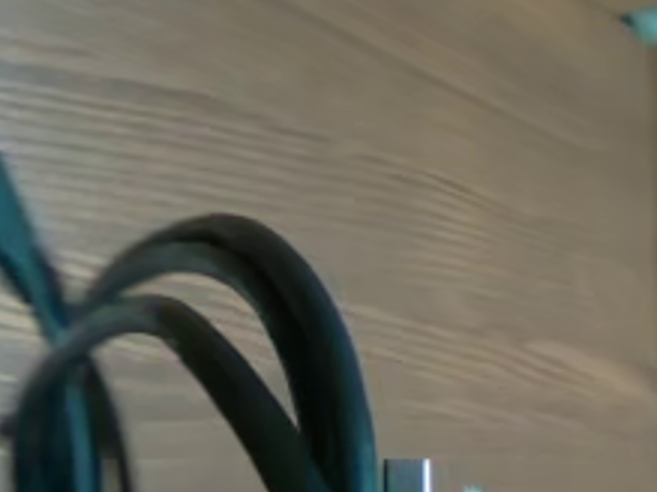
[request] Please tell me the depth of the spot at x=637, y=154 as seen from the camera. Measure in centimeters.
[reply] 105
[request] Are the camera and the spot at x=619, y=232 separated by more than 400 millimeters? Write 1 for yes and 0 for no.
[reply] 1
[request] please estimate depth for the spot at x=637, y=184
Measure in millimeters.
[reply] 1040
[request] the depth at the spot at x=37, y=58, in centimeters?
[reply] 56
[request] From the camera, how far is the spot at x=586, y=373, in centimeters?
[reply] 92
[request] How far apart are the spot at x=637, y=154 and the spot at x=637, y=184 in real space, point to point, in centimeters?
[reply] 3
